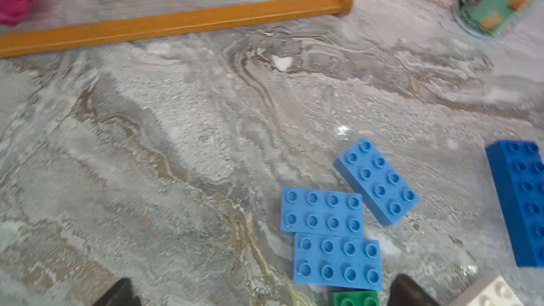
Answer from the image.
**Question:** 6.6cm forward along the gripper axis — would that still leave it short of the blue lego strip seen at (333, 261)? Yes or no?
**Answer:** yes

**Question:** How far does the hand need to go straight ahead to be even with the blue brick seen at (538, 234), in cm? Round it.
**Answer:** Around 10cm to go.

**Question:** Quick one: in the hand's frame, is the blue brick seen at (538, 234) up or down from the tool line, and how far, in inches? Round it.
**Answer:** In the gripper frame, the vertical correction needed to align with the blue brick seen at (538, 234) is 3in down.

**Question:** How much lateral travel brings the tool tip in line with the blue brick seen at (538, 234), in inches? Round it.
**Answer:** For the blue brick seen at (538, 234): 8in to the right.

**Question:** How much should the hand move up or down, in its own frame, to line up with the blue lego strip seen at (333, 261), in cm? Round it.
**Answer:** For the arm to point straight at the blue lego strip seen at (333, 261), its up/down shift in the gripper's own frame is 9cm down.

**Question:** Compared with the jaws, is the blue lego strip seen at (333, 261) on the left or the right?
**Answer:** Looks like right.

